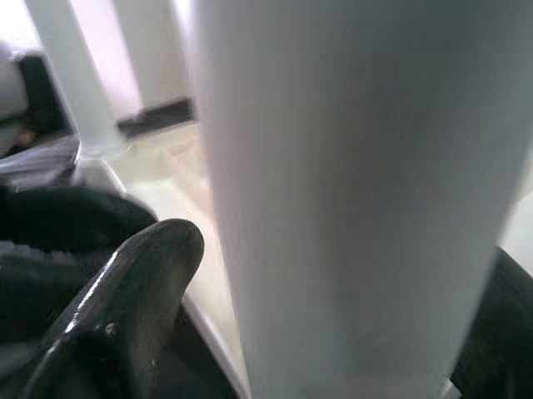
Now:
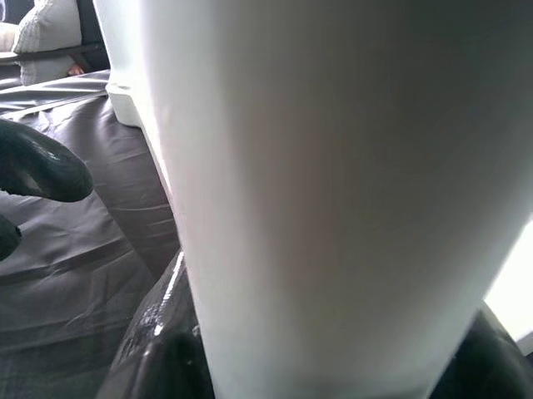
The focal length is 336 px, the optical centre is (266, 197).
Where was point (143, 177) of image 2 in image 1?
hidden
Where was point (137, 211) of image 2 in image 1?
hidden
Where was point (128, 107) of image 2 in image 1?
[104, 177]
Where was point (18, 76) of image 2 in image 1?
out of view
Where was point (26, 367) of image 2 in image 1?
out of view
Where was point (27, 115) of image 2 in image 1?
out of view
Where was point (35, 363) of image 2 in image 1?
out of view
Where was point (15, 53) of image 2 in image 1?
out of view
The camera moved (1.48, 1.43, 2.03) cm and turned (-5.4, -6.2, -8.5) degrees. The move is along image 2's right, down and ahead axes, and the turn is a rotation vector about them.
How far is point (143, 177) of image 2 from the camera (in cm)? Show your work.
Same point in image 1: hidden, so can't triangulate
Depth by eye ≈ 25.0 cm
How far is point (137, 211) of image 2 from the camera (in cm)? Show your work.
Same point in image 1: hidden, so can't triangulate
Depth by eye ≈ 21.5 cm
